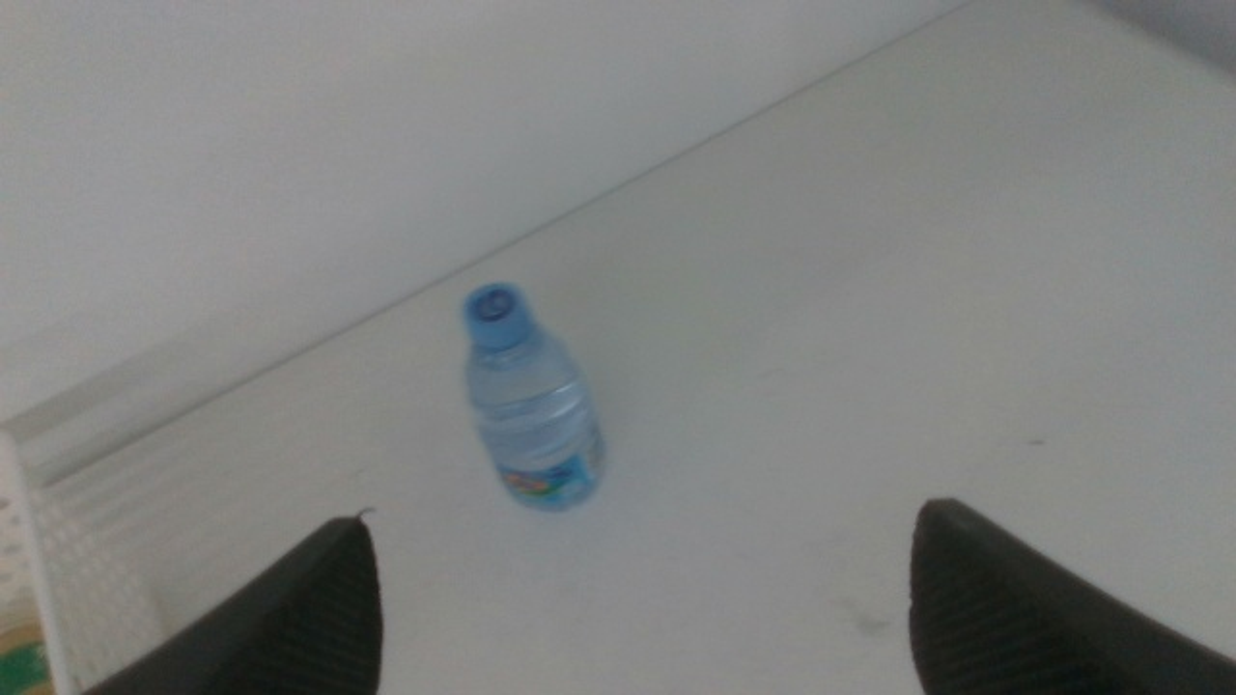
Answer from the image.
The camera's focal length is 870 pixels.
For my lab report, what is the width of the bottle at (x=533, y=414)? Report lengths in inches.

The bottle at (x=533, y=414) is approximately 2.2 in in width.

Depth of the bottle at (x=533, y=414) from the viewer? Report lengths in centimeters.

Looking through the camera, the bottle at (x=533, y=414) is about 43.5 cm away.

